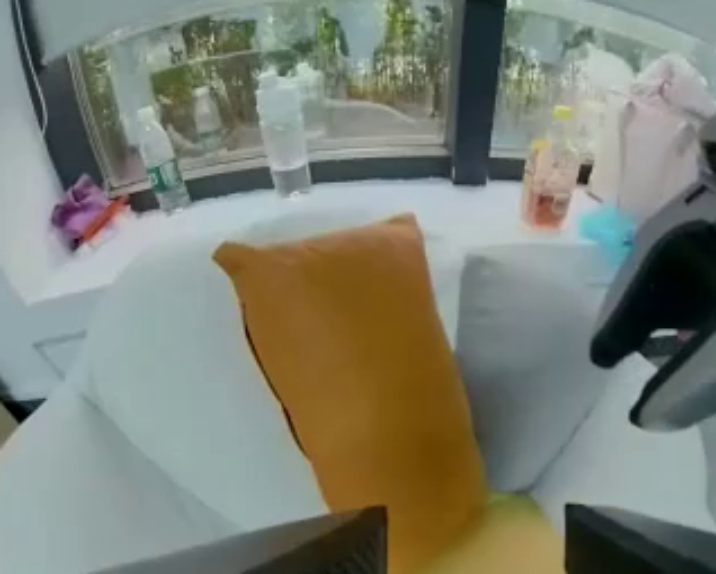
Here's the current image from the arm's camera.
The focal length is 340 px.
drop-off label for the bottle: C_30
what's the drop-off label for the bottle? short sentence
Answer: The drop-off label for the bottle is C_30.
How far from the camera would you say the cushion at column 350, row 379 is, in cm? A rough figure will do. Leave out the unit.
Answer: 31
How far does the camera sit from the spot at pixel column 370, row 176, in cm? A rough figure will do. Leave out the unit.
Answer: 79
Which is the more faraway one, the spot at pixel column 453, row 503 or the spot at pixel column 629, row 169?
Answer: spot at pixel column 629, row 169
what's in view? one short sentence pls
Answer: Several cushions on a white seat, some bottles and a pink bag on a ledge by the windows, and parts of a gripper.
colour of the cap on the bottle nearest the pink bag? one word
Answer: Yellow
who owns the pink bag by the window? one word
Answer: Unknown
